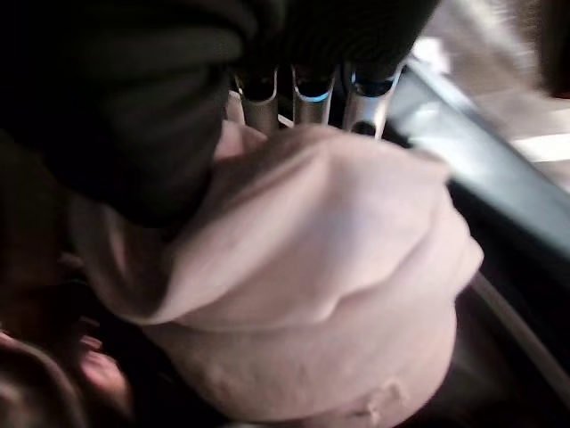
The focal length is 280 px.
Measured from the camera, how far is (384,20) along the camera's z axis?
64 mm

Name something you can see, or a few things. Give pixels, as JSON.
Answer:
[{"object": "white cloth", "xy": [312, 268]}]

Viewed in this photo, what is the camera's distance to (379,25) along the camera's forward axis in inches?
2.54

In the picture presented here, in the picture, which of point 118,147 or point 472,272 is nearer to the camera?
point 118,147

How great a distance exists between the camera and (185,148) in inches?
2.47

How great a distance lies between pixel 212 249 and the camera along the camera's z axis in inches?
2.77

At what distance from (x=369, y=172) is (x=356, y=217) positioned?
0.56 inches

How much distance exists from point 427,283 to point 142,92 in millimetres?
86

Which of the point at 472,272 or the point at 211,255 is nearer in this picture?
the point at 211,255

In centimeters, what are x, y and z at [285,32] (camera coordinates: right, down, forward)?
(0.3, -4.5, 6.5)

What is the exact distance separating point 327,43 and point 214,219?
0.051 meters

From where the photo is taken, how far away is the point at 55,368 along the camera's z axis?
0.479ft

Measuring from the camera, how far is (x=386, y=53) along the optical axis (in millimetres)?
73

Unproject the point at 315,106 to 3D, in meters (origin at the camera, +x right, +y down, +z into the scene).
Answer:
(0.019, -0.051, 0.119)

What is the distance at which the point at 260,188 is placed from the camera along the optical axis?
72 mm

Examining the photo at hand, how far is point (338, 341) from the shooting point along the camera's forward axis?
0.079 m

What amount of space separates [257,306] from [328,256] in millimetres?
23

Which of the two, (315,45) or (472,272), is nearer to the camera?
(315,45)
